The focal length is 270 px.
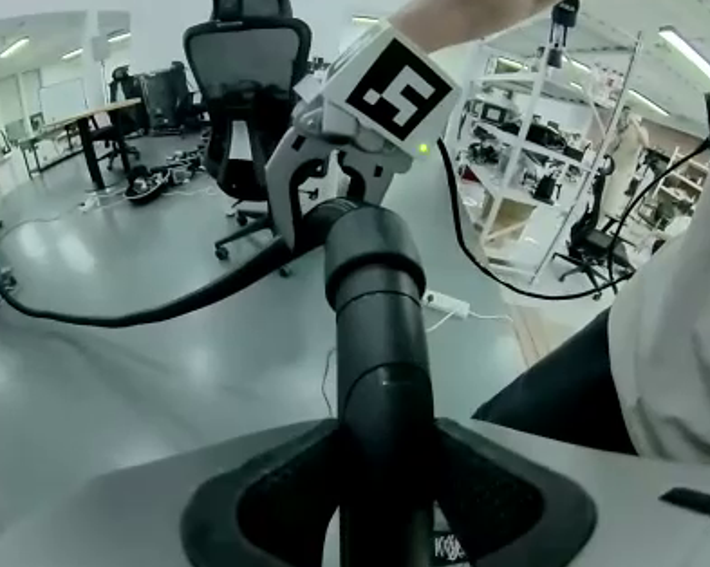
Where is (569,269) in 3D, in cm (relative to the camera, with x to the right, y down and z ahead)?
(212.3, -14.0, 223.0)

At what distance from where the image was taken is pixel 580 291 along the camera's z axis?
2.005 m

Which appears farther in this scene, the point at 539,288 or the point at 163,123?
the point at 163,123

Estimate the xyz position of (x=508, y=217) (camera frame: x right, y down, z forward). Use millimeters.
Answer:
(1304, -573, 2081)

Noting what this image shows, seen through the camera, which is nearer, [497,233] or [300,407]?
[300,407]

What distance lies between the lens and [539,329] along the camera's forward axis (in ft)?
4.550

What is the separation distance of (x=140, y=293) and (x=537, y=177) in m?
2.660

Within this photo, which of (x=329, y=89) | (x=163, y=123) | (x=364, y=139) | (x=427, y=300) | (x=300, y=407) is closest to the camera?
(x=329, y=89)

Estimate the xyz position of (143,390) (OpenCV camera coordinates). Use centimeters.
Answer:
(-79.4, 39.4, 85.5)

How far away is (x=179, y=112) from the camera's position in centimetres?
357.6

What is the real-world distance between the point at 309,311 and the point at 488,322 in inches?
34.09

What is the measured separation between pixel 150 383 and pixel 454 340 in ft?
4.101

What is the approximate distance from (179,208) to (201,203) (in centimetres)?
17.0

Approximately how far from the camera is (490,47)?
232.2 cm

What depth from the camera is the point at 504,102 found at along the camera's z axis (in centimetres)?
184.8

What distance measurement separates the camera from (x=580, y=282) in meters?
2.102

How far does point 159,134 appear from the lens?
12.473 ft

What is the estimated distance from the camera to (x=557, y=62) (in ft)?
3.312

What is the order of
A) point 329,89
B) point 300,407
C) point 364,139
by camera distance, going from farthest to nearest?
1. point 300,407
2. point 364,139
3. point 329,89

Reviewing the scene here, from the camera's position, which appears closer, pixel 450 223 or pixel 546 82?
pixel 546 82

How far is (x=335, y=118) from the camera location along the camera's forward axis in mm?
171

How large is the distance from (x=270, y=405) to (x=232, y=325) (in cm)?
41.2

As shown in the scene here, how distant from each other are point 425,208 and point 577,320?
1547mm
